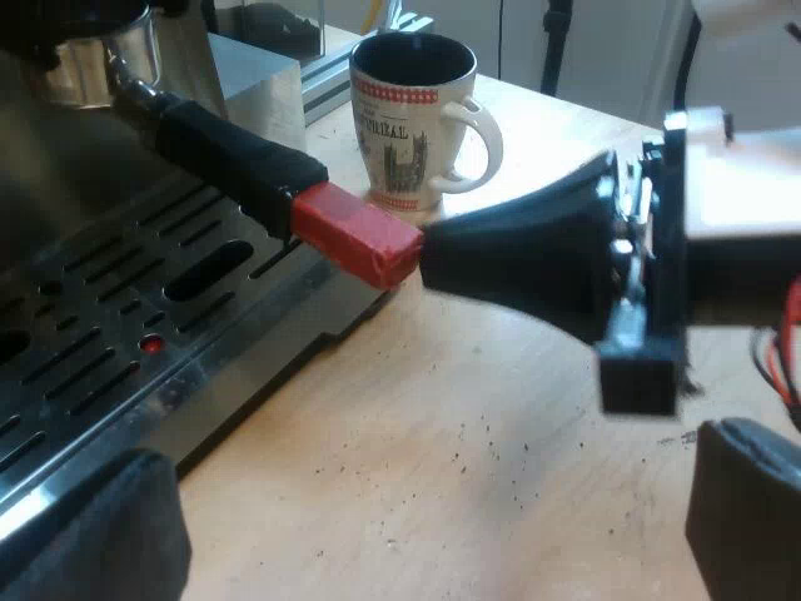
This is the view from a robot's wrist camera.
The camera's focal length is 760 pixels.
<question>Would you mind estimating how wide the mug at pixel <402, 138> is? Give it in metres.</question>
<answer>0.084</answer>
<question>Identify the one closer to the camera: the dark handle at pixel <263, 174> or the mug at pixel <402, 138>.</question>
<answer>dark handle</answer>
